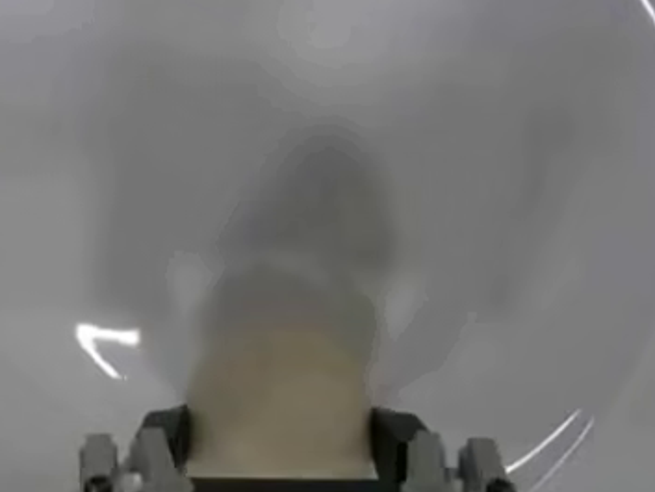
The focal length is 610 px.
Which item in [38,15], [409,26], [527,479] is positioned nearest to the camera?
[38,15]

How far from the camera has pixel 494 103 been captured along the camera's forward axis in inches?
9.49

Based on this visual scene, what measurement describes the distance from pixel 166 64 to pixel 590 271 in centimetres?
18.1

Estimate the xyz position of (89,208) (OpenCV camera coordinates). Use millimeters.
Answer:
(-90, -14, 222)

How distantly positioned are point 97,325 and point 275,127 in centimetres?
10.3

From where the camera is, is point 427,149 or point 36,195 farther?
point 427,149

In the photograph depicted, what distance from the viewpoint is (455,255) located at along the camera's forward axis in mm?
245

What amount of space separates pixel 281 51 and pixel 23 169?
0.106m

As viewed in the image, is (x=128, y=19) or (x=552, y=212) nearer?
(x=128, y=19)

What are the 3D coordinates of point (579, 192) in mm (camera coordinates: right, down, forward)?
(95, -20, 247)

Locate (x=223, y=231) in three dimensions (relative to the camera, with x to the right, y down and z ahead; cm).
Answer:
(-4.0, -0.6, 23.1)

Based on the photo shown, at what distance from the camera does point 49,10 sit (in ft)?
0.690

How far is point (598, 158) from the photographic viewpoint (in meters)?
0.246

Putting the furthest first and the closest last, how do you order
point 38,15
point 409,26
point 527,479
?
1. point 527,479
2. point 409,26
3. point 38,15

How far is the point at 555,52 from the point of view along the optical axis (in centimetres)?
24.0

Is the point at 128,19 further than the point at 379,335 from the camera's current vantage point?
No

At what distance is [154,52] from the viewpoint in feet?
0.725

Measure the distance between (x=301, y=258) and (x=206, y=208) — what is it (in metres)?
0.041

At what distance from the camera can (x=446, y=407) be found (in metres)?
0.250

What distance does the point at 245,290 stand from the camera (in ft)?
0.767

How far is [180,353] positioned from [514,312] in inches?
5.22

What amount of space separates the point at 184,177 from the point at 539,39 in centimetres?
14.1

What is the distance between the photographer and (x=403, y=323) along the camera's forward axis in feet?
0.803
